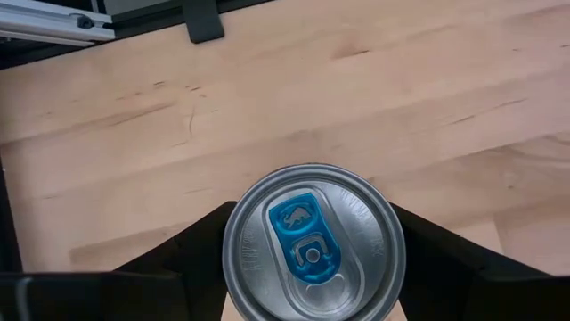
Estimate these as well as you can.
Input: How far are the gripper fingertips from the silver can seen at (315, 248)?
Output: 33 millimeters
